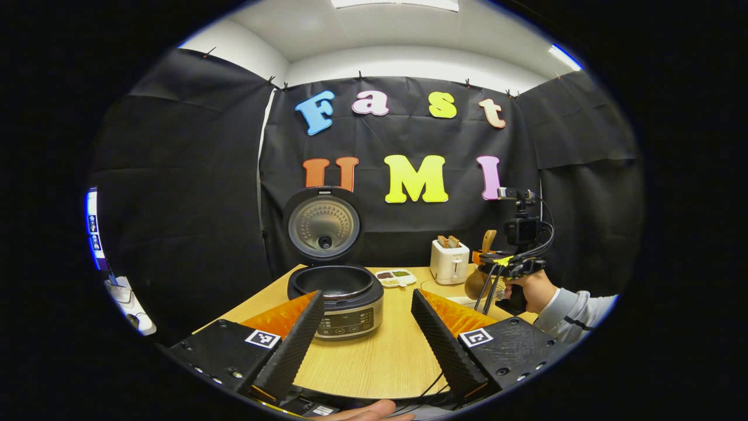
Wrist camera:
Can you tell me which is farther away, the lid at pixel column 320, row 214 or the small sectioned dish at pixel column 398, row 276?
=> Of the lid at pixel column 320, row 214 and the small sectioned dish at pixel column 398, row 276, the one sitting further away is the small sectioned dish.
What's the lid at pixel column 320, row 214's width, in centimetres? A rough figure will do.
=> From the image, the width of the lid at pixel column 320, row 214 is estimated at 20 cm.
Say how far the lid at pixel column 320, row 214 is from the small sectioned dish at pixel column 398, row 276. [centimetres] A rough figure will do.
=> Measured in 3D, the distance from the lid at pixel column 320, row 214 to the small sectioned dish at pixel column 398, row 276 is 44 cm.
